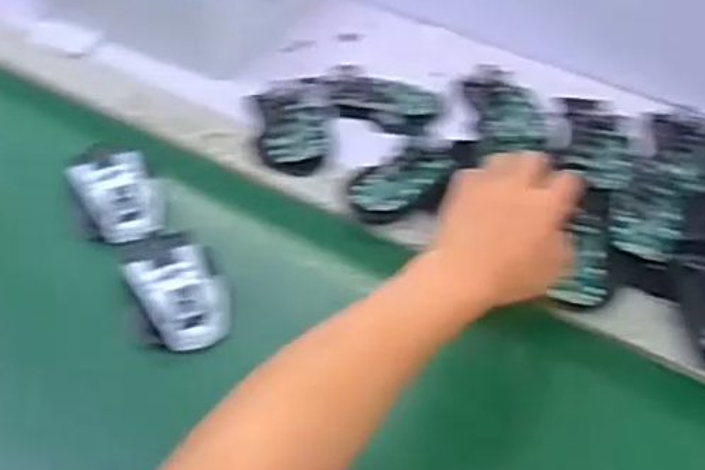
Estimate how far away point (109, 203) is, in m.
0.679
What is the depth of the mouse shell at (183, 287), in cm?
62.4
